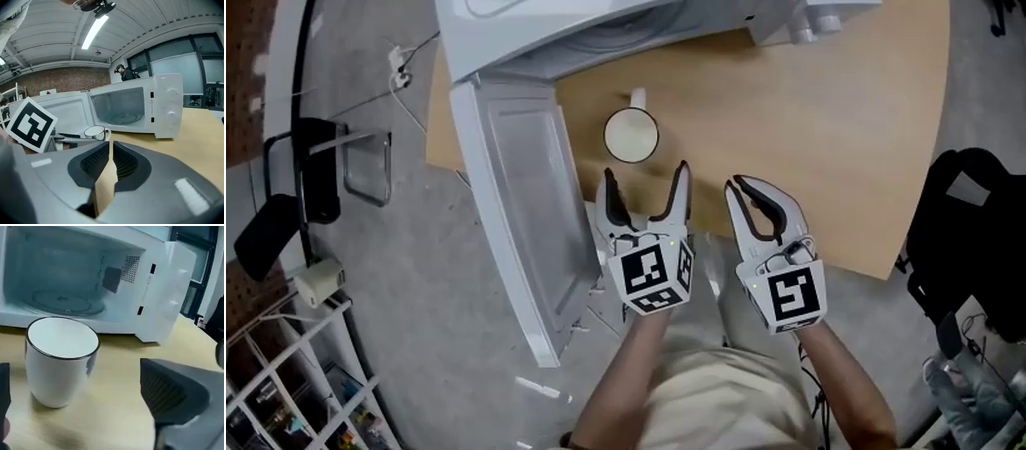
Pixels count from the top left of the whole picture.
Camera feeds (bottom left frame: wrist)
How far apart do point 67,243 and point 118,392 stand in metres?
0.47

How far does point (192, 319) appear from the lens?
115.42 inches

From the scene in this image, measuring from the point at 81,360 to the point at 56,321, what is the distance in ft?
0.19

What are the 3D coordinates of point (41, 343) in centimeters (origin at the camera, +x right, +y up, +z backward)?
(-5.9, -0.7, -10.4)

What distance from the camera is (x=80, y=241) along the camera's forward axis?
1.181 ft

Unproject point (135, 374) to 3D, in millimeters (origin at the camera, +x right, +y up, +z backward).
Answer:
(44, -68, -263)

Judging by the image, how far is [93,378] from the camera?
218 millimetres

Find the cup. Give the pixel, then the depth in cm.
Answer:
(61, 360), 10.0 cm

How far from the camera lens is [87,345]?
12.4cm

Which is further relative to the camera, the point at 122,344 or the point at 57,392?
the point at 122,344

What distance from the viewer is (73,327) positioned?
140mm

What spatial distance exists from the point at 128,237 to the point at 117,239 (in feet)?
0.08

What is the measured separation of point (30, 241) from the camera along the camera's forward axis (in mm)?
291

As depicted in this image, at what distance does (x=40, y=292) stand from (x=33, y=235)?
20.1 cm

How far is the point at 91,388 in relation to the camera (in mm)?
203

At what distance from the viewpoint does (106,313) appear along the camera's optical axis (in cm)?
33.7

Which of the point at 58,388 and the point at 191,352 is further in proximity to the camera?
the point at 191,352
